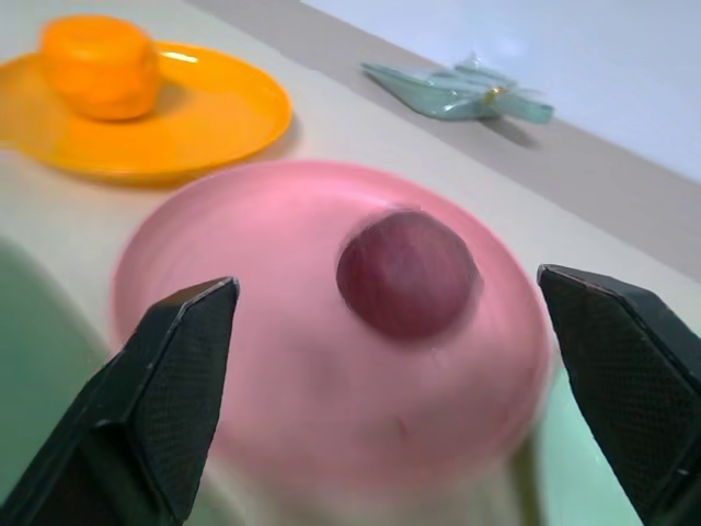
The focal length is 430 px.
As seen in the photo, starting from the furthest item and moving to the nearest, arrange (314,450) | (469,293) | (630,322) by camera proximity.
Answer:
(469,293), (314,450), (630,322)

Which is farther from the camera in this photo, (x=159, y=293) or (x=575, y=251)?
(x=575, y=251)

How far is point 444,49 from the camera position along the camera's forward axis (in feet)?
1.735

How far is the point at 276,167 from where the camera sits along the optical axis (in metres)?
0.264

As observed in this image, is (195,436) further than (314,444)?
No

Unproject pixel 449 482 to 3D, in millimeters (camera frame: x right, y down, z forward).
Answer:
(39, 81, 158)

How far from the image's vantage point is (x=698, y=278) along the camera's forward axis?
0.301 meters

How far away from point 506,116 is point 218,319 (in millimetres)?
453

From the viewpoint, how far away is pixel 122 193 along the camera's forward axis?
9.76 inches

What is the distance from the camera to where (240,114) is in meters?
0.341

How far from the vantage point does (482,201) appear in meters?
0.320

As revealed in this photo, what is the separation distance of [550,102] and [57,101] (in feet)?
1.555

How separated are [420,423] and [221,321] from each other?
0.110 m

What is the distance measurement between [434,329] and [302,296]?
0.212 feet

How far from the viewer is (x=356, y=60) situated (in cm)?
50.2

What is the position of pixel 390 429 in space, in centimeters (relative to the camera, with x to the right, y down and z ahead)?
(1.8, 6.4, 16.7)

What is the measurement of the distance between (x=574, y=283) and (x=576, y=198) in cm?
31.3

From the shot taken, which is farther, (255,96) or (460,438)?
(255,96)

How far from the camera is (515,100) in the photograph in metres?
0.424

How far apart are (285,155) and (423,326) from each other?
0.179 m

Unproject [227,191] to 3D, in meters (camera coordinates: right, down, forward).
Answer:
(-0.067, -0.041, 0.246)

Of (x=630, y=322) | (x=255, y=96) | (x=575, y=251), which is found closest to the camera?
(x=630, y=322)

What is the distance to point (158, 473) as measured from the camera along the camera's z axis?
6.3 cm
